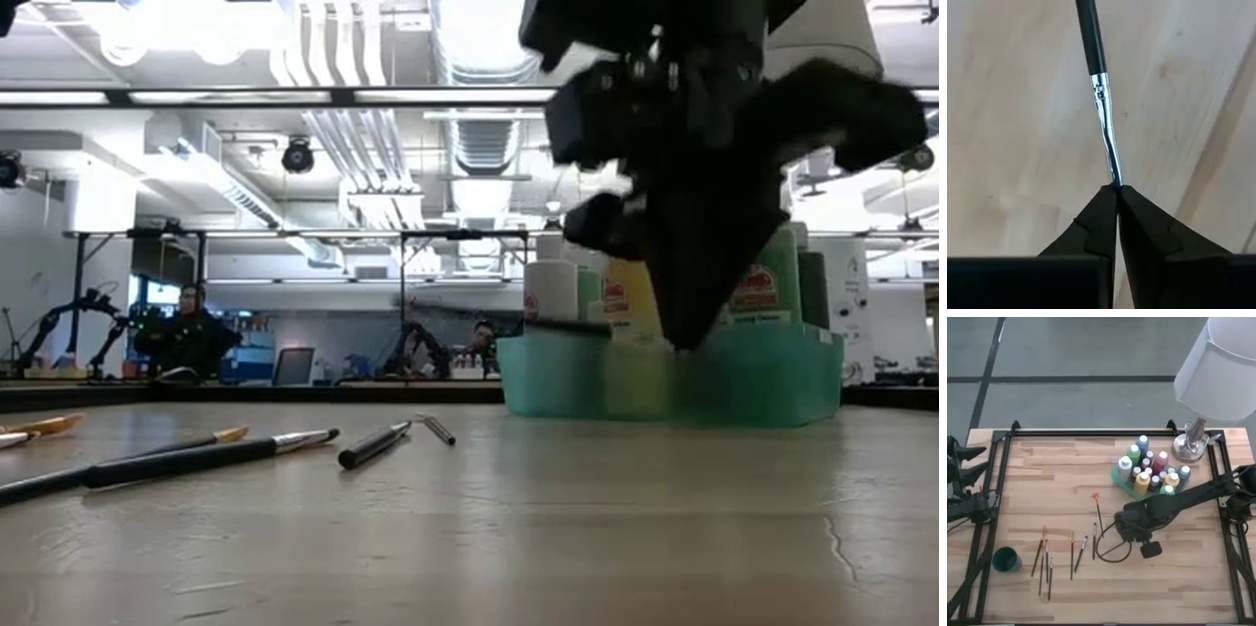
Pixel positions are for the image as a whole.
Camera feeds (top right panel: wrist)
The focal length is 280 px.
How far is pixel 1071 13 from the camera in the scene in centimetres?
13.6

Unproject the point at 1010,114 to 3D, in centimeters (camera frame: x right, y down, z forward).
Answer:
(-4.8, -2.1, 14.4)

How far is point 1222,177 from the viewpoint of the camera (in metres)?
0.150

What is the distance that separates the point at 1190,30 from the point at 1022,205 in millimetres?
126

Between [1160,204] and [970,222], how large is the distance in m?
0.107

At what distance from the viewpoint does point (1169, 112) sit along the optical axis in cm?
14.4

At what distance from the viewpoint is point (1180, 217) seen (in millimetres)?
154

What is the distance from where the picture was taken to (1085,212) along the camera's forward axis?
0.264 ft

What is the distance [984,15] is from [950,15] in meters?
0.017

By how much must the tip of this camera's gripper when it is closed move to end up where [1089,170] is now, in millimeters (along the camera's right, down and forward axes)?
(-15, -9, 40)

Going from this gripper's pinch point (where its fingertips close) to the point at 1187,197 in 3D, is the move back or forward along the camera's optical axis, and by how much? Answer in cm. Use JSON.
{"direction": "forward", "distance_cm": 4.2}

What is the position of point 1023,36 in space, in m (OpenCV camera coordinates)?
(-0.039, -0.059, 0.138)

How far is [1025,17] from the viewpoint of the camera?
0.136 meters

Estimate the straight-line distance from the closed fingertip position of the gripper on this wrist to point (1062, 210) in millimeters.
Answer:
55

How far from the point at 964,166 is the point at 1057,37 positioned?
0.084m

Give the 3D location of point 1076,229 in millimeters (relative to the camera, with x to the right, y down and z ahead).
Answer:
(-6, 19, 69)

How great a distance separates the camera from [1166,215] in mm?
80

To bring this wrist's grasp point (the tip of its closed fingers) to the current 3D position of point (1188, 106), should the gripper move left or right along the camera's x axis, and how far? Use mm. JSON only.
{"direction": "right", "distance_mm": 36}

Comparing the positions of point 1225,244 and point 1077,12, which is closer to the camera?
point 1077,12

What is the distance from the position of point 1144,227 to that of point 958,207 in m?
0.122

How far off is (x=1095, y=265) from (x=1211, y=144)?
5.07 inches

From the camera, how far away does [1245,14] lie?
5.34 inches

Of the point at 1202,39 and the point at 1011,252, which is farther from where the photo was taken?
the point at 1011,252

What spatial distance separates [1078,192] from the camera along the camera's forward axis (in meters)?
0.152

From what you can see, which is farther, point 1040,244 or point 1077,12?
point 1040,244
